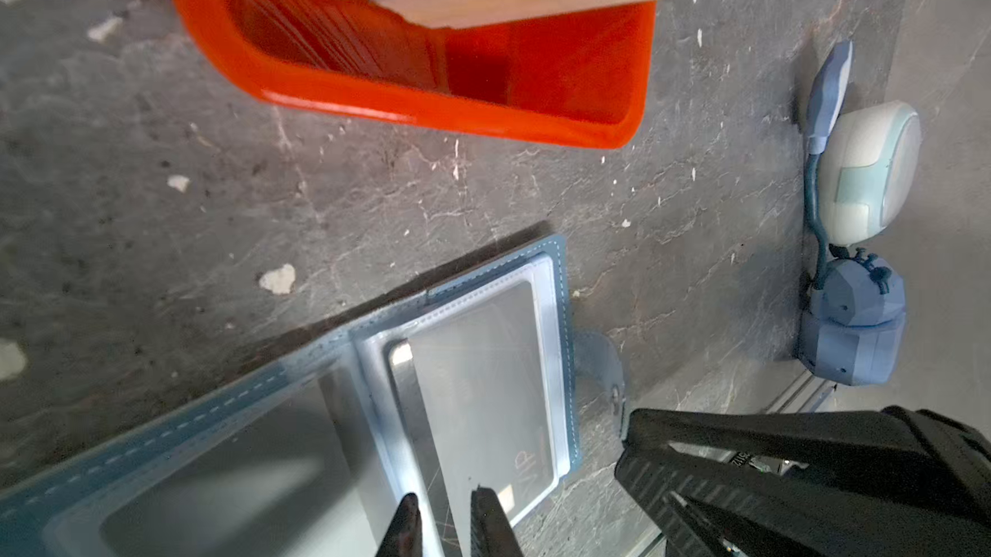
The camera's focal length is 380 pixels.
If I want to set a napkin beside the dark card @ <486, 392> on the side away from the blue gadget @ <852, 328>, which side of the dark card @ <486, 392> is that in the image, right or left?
left
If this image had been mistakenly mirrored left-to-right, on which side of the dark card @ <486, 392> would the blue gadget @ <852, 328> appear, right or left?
left
